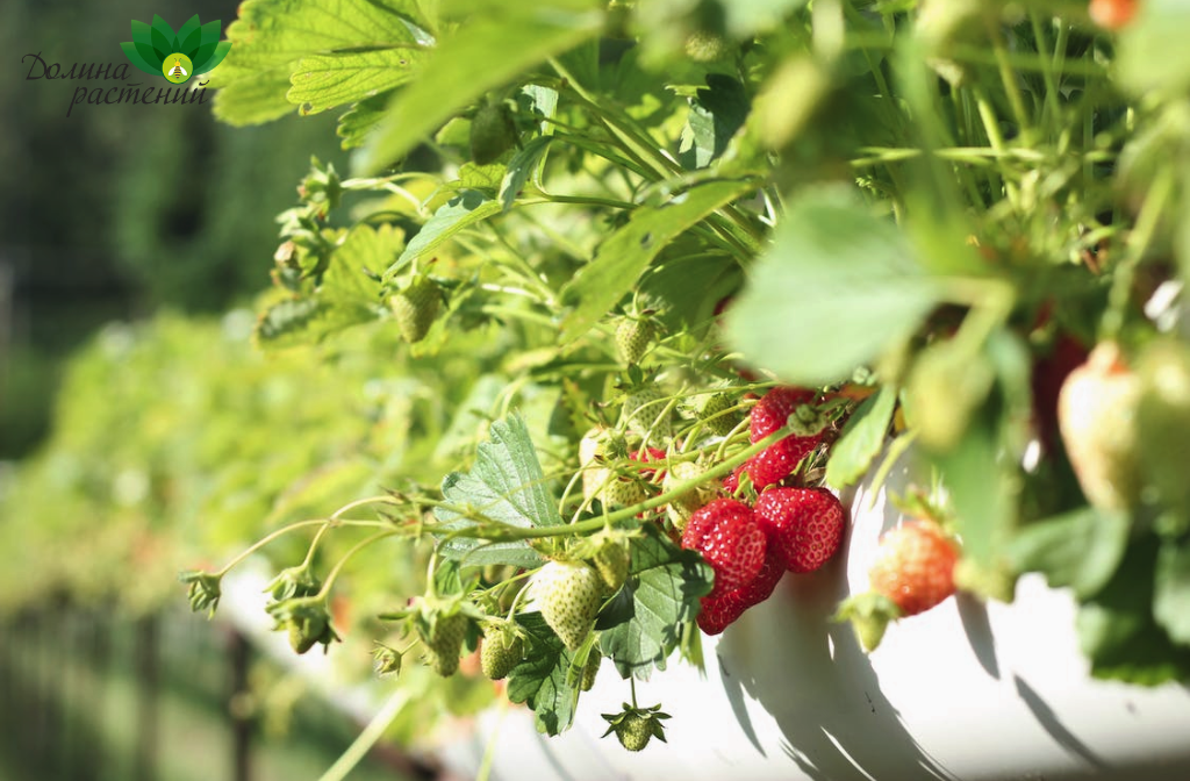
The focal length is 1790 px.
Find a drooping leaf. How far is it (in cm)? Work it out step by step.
Pixel: (829, 291)
Opposite edges: (750, 359), (900, 231)
Apparent size = √((900 − 750)² + (359 − 231)²) = 197 px
True size ≈ 4.5 cm
Depth = focal length × true size / apparent size = 1790 × 4.5 / 197 = 40.9 cm
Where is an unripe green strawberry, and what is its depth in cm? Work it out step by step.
Pixel: (1102, 428)
Opposite edges: (1096, 346), (1109, 509)
Apparent size = √((1109 − 1096)² + (509 − 346)²) = 164 px
True size ≈ 3.8 cm
Depth = focal length × true size / apparent size = 1790 × 3.8 / 164 = 41.5 cm
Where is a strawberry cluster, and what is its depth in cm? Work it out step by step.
Pixel: (767, 521)
Opposite edges: (717, 632), (810, 392)
Apparent size = √((810 − 717)² + (632 − 392)²) = 257 px
True size ≈ 8.6 cm
Depth = focal length × true size / apparent size = 1790 × 8.6 / 257 = 59.9 cm
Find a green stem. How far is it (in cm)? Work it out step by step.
Pixel: (617, 515)
Opposite edges: (450, 536), (793, 432)
Apparent size = √((793 − 450)² + (536 − 432)²) = 358 px
True size ≈ 11.6 cm
Depth = focal length × true size / apparent size = 1790 × 11.6 / 358 = 58.0 cm
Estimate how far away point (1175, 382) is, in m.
0.396
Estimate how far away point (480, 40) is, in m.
0.421
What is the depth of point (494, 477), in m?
0.625
